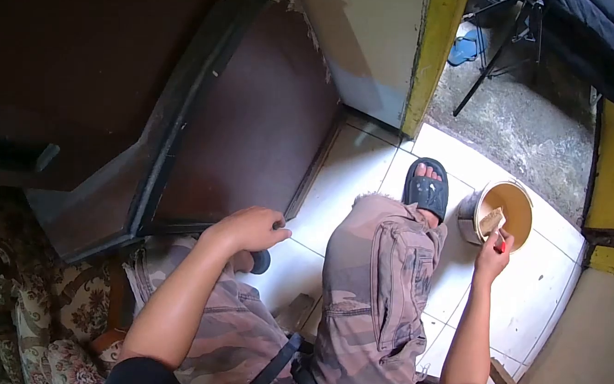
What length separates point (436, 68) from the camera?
386 millimetres

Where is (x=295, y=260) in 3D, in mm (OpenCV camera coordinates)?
(-37, 221, 901)

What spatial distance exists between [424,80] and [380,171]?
419mm

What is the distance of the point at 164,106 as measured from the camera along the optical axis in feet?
0.745

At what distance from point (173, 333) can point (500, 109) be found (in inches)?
44.41

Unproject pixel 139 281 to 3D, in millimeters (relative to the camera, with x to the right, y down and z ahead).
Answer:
(-265, 141, 378)

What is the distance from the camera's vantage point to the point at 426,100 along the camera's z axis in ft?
1.689

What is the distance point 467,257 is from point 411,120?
45.4cm

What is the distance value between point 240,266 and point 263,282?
0.498 feet

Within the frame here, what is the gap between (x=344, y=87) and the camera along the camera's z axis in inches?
26.59

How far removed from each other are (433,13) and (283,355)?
1.843 ft

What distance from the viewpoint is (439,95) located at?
87.4 centimetres

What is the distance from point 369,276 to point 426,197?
462 mm

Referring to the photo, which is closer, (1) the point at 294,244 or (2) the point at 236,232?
(2) the point at 236,232

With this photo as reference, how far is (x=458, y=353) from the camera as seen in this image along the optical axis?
15.65 inches

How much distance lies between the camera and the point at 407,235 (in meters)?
0.336

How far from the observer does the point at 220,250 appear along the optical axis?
1.162ft

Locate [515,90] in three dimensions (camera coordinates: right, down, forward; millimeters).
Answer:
(801, -396, 811)

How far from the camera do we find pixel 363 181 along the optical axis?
853 millimetres
